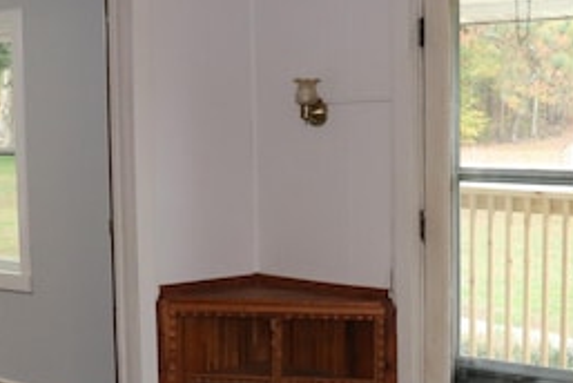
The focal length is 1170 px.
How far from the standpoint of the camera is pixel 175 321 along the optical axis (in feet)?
15.4

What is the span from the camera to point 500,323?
14.1 ft

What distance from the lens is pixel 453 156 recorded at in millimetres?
4412

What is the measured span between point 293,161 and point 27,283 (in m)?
1.83

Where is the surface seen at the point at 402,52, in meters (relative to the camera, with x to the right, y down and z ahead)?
(0.44, -0.53, 4.46)

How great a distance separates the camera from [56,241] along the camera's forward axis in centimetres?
584

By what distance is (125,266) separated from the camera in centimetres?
470

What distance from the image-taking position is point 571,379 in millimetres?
4117

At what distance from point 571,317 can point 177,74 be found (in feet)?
6.03

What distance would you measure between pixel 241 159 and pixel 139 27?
0.73 m

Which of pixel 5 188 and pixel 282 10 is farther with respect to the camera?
pixel 5 188

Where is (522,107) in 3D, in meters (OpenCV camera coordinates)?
(0.86, -0.31, 4.21)

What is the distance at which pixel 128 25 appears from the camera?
460cm

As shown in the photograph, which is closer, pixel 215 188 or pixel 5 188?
pixel 215 188

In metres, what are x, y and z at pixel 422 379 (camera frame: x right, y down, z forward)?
(0.53, 0.74, 4.53)

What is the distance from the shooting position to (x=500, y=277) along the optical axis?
169 inches

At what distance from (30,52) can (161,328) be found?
75.2 inches

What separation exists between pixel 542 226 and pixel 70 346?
8.78ft

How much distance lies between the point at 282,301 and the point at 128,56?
3.69 feet

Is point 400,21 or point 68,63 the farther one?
point 68,63

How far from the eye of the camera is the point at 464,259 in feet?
14.5
